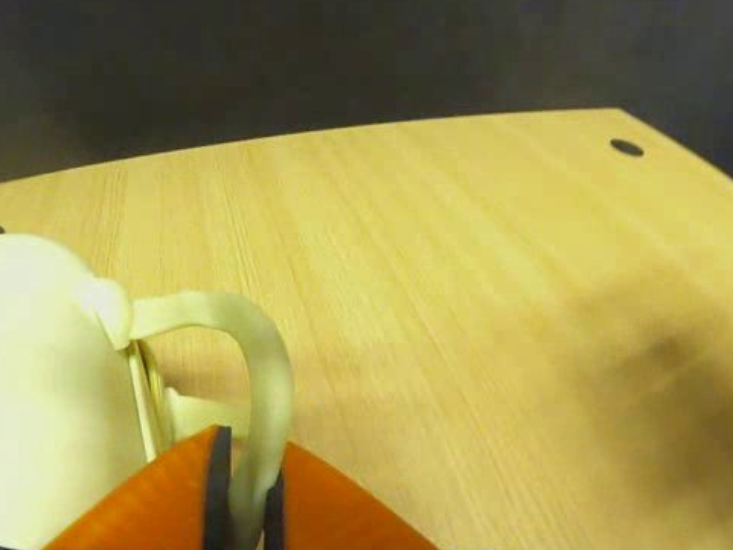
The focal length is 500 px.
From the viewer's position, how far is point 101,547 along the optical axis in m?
0.070

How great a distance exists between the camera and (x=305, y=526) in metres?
0.092

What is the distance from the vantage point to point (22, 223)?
0.402 m

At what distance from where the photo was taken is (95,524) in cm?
7.7

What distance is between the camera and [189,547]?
0.077 metres

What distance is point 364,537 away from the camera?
8.9cm
